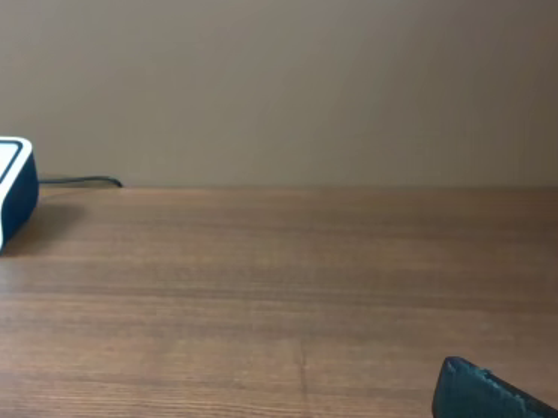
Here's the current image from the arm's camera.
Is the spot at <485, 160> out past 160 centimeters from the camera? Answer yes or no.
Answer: no
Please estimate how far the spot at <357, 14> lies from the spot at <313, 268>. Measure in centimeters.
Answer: around 29.3 centimeters
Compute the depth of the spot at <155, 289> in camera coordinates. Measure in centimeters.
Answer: around 42.6 centimeters
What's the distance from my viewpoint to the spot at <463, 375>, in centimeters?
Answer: around 9.2 centimeters
